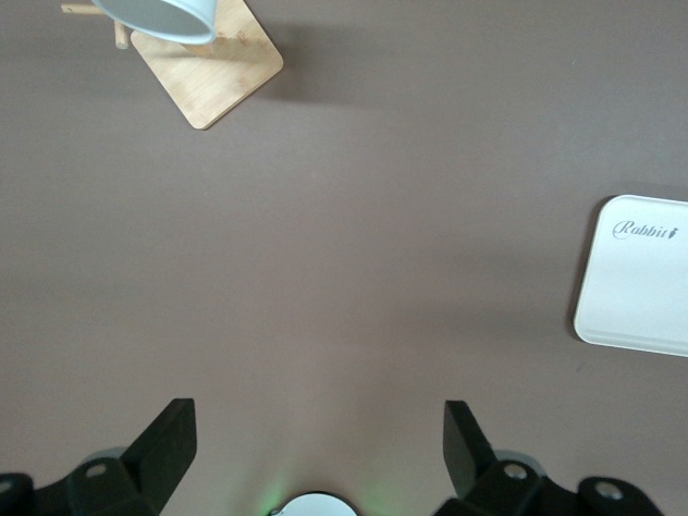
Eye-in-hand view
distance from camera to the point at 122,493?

0.095m

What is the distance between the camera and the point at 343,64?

0.587m

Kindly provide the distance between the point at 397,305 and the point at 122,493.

0.559m

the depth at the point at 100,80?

0.613m

